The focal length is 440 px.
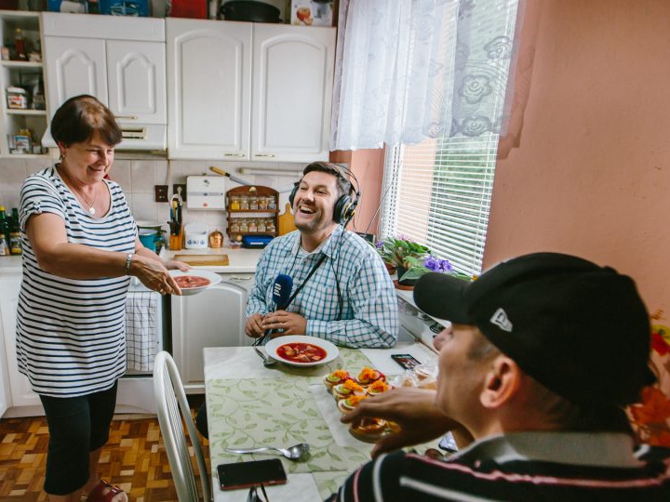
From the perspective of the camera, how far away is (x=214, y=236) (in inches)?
118

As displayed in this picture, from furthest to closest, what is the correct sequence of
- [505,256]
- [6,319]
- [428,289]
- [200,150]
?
[200,150], [6,319], [505,256], [428,289]

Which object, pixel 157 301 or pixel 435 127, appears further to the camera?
pixel 157 301

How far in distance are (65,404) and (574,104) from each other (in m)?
1.77

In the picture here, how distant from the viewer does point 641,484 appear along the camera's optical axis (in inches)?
18.1

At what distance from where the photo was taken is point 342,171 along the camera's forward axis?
2.07 m

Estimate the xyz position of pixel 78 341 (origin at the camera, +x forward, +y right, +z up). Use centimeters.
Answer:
(145, -87, -31)

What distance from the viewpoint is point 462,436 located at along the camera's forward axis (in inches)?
33.4

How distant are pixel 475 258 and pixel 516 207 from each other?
1.82 feet

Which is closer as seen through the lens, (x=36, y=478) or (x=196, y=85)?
(x=36, y=478)

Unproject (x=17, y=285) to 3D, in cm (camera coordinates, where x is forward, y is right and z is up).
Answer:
(224, -168, -18)

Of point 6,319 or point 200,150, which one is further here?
point 200,150

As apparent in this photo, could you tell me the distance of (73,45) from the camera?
238 cm

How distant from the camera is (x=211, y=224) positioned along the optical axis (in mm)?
3120

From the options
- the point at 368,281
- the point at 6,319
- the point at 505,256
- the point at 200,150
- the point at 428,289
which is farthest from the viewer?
the point at 200,150

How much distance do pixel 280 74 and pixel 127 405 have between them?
2173 millimetres

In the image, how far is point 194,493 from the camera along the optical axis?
1.04 m

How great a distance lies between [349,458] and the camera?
0.99 metres

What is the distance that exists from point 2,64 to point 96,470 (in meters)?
2.20

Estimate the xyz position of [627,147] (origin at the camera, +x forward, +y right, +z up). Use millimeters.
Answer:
(981, 620, 221)

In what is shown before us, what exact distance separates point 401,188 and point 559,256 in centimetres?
219

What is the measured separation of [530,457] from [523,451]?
0.01m

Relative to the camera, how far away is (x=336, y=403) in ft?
3.95
